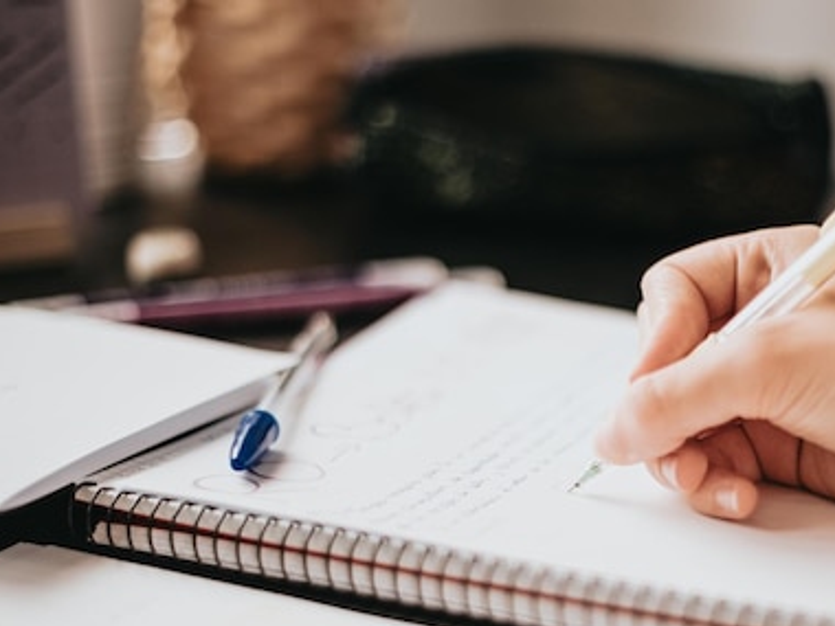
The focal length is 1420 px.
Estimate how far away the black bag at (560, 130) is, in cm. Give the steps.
Endpoints: (348, 115), (833, 166)
Physical span ≈ 32.5 cm
Apparent span = sqrt((833 - 348)^2 + (166 - 115)^2) = 488 px
Distance = focal length * physical span / apparent span = 1420 * 32.5 / 488 = 94.6 cm
